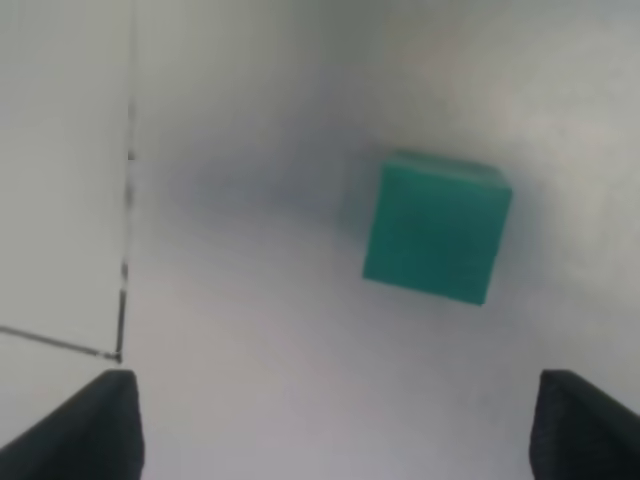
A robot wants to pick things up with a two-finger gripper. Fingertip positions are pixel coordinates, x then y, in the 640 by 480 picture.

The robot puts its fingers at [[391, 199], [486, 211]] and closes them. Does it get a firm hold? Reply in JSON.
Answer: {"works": false, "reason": "too_narrow"}

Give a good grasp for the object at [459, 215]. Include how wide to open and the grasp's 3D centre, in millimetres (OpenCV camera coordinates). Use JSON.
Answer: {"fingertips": [[351, 196], [527, 231]], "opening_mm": 63, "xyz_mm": [40, -11, 218]}

